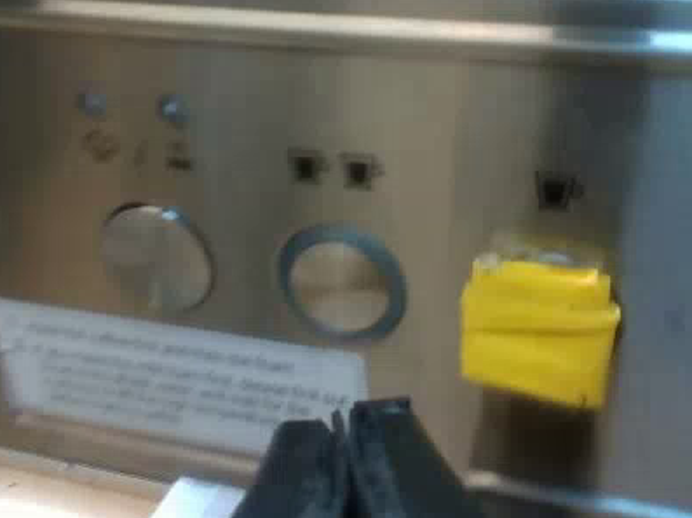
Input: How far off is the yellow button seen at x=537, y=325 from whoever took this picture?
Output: 14.7 centimeters
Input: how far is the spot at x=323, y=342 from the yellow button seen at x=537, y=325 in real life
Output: 3.6 centimeters
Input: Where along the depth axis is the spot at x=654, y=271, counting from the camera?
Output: 14.3 centimeters
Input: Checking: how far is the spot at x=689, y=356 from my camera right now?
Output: 14.8 centimeters
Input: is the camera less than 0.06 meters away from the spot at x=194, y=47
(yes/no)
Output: No
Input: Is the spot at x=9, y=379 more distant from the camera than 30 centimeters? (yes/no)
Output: No
